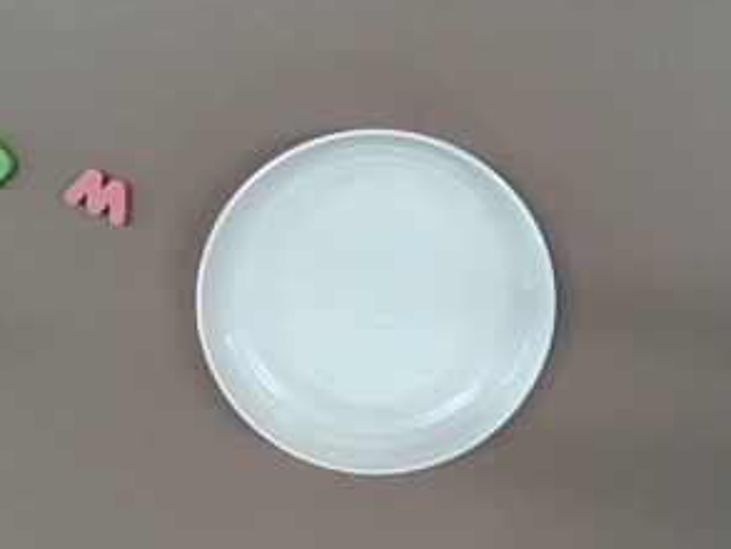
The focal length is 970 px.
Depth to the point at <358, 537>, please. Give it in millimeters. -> 596 millimeters
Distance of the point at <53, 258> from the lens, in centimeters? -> 56.2 centimeters
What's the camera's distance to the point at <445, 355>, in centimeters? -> 56.1 centimeters
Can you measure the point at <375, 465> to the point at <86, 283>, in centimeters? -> 20.1 centimeters
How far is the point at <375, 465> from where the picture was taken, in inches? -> 22.3 inches
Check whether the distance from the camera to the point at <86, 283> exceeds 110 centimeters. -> no
